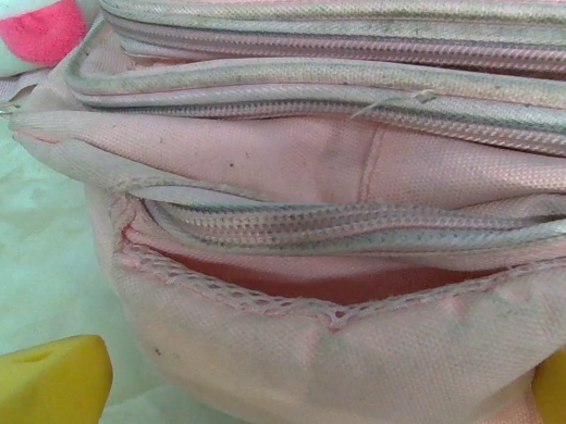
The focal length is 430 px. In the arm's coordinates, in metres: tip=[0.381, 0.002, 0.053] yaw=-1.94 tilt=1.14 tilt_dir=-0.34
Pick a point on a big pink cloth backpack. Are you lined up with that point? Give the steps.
Big pink cloth backpack: at (390, 158)
Where the gripper would land if it went straight down: (320, 360)
Offset right in the picture ≈ 0.017 m
Offset up in the picture ≈ 0.038 m
Picture right, in the arm's axes = (cos(yaw), sin(yaw)) = (cos(-1.94), sin(-1.94)) = (-0.361, -0.933)
Picture up, in the arm's axes = (-sin(yaw), cos(yaw)) = (0.933, -0.361)
Move = offset right · picture right + offset up · picture up = 0.017 · (-0.361, -0.933) + 0.038 · (0.933, -0.361) = (0.029, -0.030) m
Target = tip + move = (0.381, 0.002) + (0.029, -0.030) = (0.410, -0.028) m
Length of the move = √(0.029² + (-0.030)²) = 0.042 m
Lined up (within 0.02 m)? 0.042 ≥ 0.02, so no
